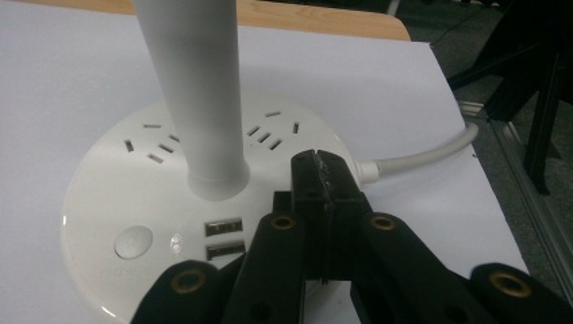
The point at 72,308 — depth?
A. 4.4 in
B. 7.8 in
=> A.
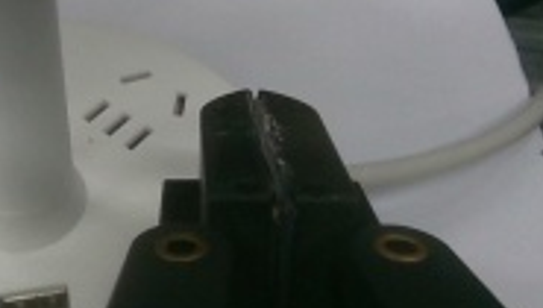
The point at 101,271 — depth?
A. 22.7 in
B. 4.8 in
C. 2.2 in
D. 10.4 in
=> B.
